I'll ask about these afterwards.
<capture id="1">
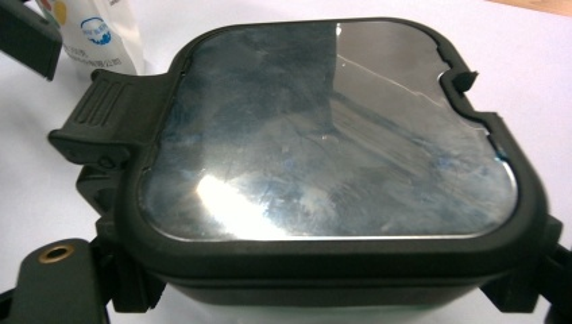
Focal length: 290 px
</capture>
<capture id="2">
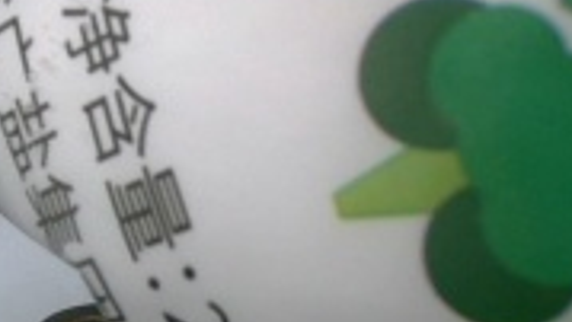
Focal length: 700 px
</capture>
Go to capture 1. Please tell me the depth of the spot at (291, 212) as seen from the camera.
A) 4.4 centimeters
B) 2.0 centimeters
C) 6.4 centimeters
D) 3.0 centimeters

C) 6.4 centimeters

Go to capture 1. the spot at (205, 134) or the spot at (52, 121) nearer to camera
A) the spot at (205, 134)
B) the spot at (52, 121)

A) the spot at (205, 134)

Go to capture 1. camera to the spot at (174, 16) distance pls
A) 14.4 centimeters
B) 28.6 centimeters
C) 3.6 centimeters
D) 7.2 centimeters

B) 28.6 centimeters

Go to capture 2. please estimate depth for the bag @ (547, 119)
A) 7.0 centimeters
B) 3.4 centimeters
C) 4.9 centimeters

C) 4.9 centimeters

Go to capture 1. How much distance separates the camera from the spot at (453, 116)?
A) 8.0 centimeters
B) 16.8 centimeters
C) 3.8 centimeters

A) 8.0 centimeters

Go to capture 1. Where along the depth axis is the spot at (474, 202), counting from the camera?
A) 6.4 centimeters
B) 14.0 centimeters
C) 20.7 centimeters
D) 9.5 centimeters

A) 6.4 centimeters

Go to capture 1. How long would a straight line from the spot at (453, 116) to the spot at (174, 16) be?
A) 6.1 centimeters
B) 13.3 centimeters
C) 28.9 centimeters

C) 28.9 centimeters

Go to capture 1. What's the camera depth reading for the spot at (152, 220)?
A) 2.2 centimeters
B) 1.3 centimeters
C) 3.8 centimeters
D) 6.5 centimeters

D) 6.5 centimeters

